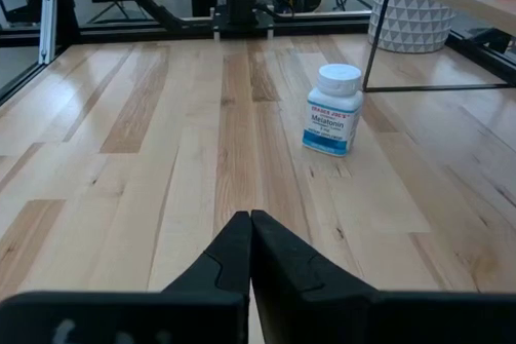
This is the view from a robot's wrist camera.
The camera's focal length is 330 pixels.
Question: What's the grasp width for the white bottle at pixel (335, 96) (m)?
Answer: 0.049 meters wide.

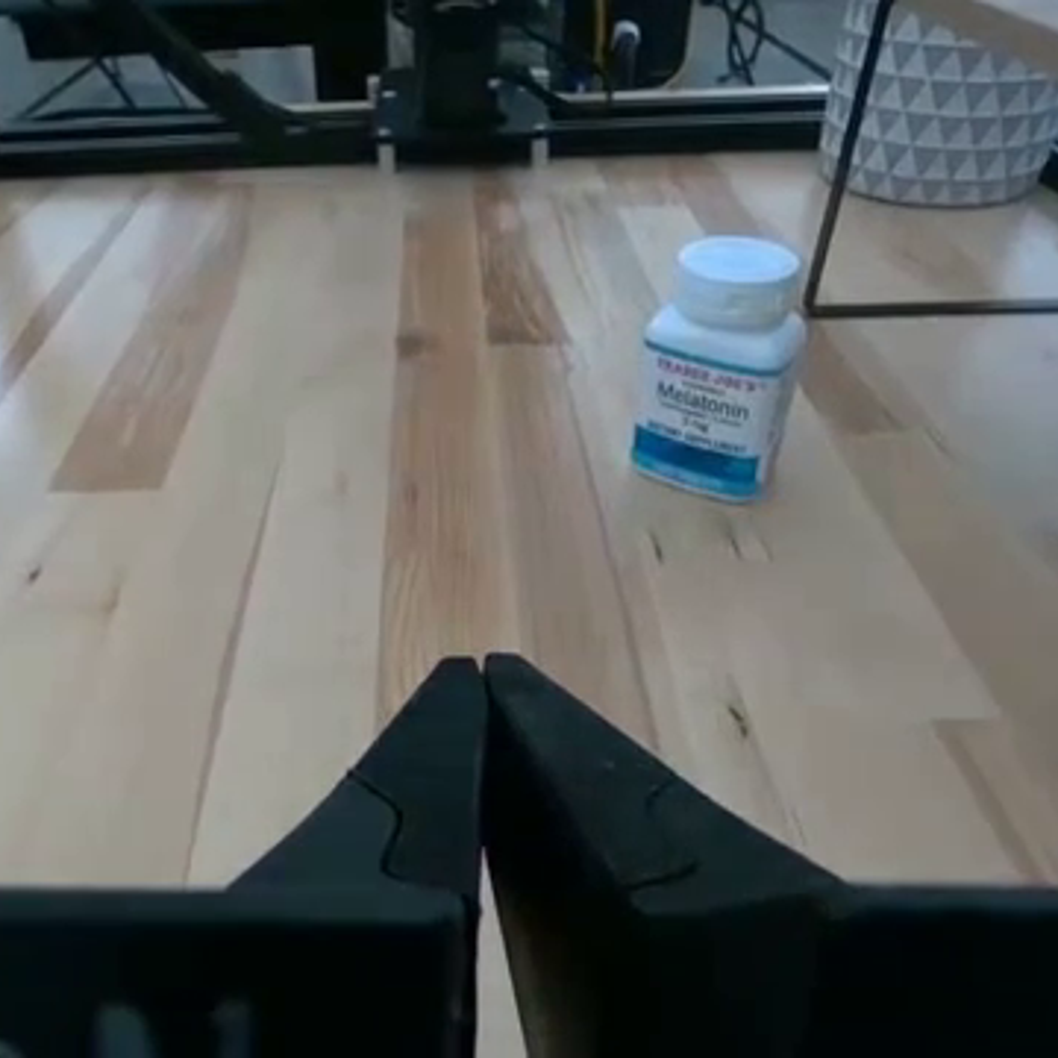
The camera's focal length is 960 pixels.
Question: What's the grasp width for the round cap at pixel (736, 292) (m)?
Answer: 0.035 meters wide.

